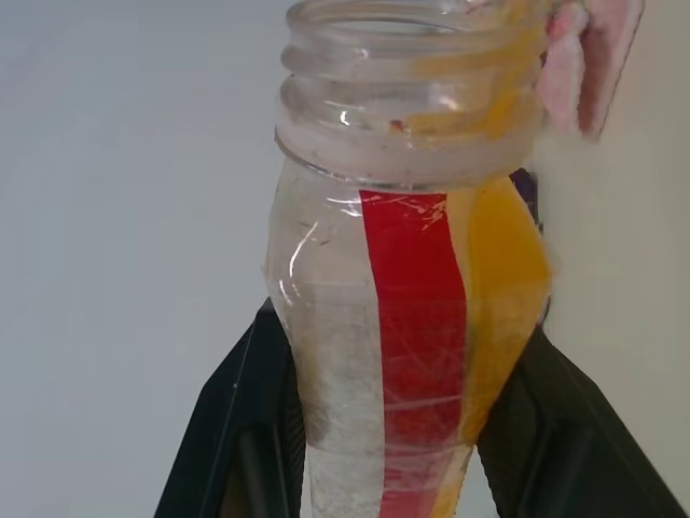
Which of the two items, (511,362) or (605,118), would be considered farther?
(605,118)

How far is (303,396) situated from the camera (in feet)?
0.237

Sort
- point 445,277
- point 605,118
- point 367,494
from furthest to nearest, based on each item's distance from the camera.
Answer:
point 605,118 > point 367,494 > point 445,277

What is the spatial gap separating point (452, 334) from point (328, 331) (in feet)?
0.059

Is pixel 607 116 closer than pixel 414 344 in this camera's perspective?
No

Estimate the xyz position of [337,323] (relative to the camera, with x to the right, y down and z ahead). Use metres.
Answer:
(-0.001, 0.009, 0.062)

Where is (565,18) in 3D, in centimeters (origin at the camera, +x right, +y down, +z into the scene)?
(21.8, -24.0, 42.0)

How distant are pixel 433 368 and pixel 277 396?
2.3cm

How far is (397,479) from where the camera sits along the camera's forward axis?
8.2cm

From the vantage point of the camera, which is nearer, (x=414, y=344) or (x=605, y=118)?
(x=414, y=344)

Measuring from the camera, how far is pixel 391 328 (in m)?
0.060

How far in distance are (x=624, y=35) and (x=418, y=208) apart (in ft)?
1.339

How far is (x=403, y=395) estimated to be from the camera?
0.066m

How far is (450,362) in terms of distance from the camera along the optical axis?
2.44 inches

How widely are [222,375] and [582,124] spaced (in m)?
0.428

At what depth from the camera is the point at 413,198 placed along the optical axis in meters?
0.064

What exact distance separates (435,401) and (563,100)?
0.443m

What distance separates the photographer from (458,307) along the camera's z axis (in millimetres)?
58

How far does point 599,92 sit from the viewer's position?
0.376m

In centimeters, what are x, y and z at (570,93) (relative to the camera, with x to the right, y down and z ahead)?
(21.6, -16.0, 40.7)

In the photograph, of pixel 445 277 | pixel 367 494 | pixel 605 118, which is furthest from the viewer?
pixel 605 118

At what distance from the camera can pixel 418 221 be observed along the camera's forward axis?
65 millimetres
